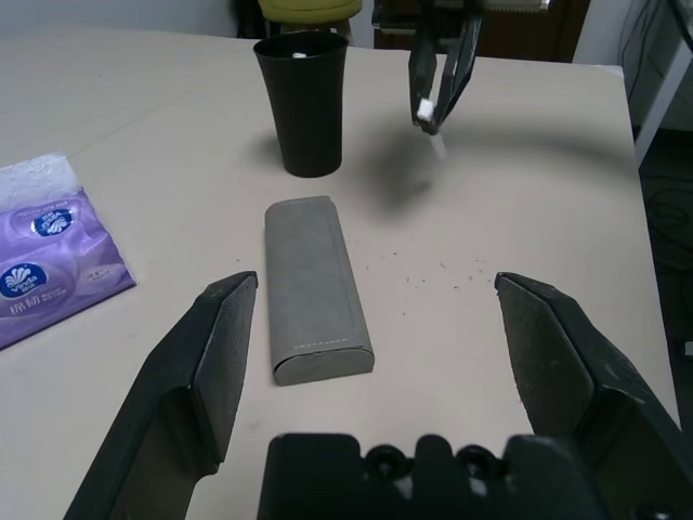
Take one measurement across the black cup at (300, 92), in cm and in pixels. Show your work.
Actual span ~ 13.1 cm
Endpoints: (300, 31), (300, 177)
Span in the image = 177 - 31 = 146 px
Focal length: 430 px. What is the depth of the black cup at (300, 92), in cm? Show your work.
Depth = focal length * actual span / span in the image = 430 * 13.1 / 146 = 38.6 cm
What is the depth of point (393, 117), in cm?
50.7
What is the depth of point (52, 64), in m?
0.726
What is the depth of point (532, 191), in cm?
37.9
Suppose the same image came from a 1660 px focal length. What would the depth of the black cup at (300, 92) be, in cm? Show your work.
Depth = focal length * actual span / span in the image = 1660 * 13.1 / 146 = 148.9 cm
